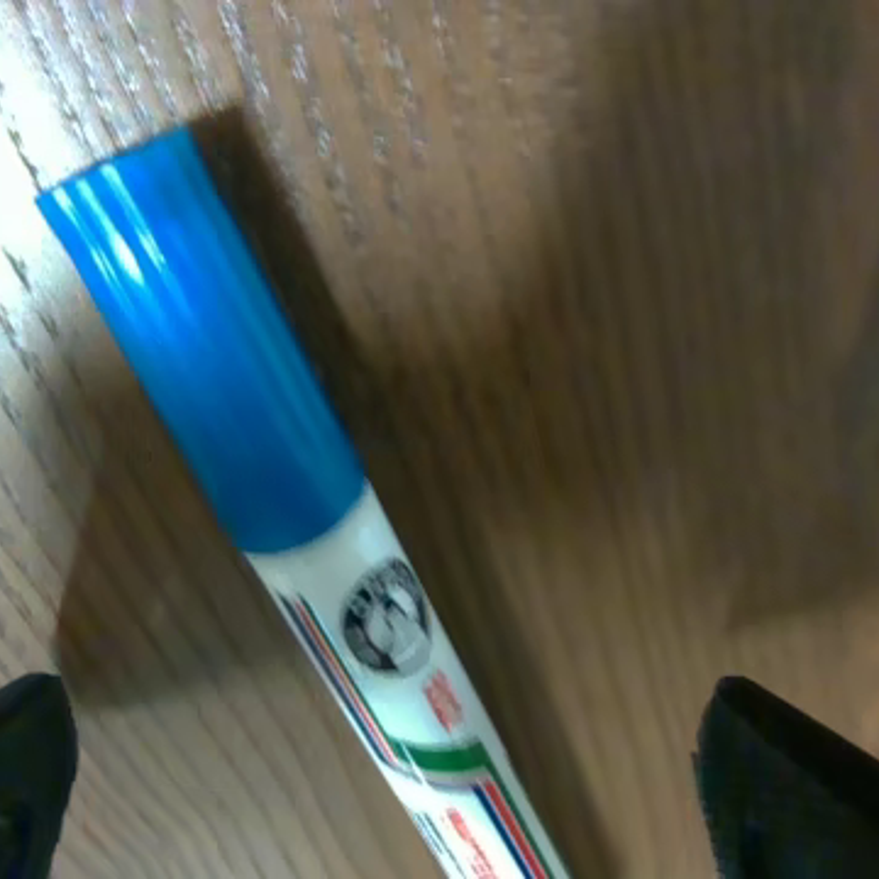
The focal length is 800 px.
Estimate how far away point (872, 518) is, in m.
0.103
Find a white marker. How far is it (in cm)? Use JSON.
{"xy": [137, 216], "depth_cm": 6.4}
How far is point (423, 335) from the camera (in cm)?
8.5
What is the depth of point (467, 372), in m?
0.087
